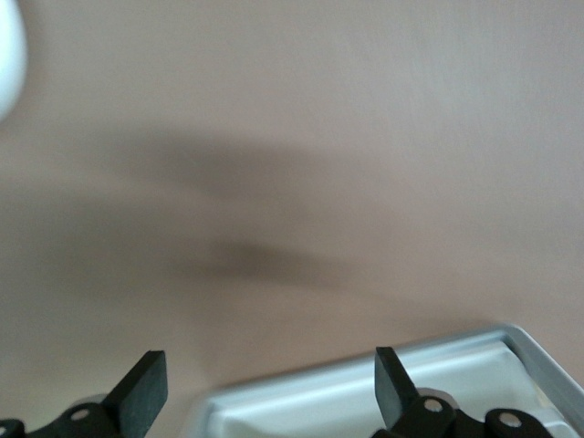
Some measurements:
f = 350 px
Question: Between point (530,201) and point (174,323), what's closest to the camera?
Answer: That's point (530,201).

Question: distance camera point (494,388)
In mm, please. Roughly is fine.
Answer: 277 millimeters or so.

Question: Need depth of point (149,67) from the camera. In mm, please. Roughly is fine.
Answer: Somewhere near 248 millimeters.

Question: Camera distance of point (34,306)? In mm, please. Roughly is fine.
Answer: The camera is 321 millimeters from point (34,306).

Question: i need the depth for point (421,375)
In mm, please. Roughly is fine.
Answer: The depth is 285 millimeters.

